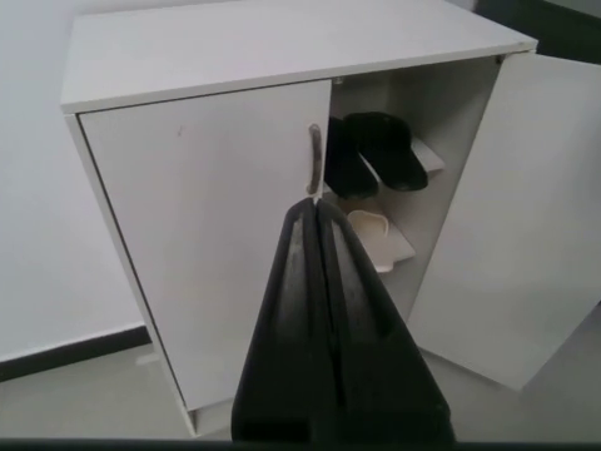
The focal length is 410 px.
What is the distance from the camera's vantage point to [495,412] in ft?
3.158

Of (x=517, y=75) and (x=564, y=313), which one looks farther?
(x=564, y=313)

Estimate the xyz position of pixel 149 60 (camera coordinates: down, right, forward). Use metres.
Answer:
(-0.160, -0.147, 0.395)

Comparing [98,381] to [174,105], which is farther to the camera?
[98,381]

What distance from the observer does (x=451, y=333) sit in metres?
0.818

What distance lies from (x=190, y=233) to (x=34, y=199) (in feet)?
1.261

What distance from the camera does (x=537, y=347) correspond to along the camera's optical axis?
0.730 m

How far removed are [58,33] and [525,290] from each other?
782 millimetres

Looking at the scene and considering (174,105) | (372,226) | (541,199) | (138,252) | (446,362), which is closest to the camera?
(174,105)

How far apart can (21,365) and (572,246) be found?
43.45 inches

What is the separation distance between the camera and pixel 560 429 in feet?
3.116

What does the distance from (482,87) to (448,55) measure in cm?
13.7

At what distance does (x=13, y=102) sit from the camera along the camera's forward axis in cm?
57.0

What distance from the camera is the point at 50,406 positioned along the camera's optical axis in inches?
35.08

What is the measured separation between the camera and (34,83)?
0.564m

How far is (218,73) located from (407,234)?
1.789ft

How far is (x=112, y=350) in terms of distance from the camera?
0.977 m

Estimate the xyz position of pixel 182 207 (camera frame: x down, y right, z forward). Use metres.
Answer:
(-0.020, -0.129, 0.443)

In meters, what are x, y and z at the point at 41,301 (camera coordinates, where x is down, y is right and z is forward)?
(0.156, -0.534, 0.821)

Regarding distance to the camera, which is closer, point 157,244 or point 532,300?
point 157,244

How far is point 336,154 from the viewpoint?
0.637m

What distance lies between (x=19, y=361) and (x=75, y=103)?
83.1 centimetres

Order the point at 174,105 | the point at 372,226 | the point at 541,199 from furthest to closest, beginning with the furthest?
the point at 372,226, the point at 541,199, the point at 174,105
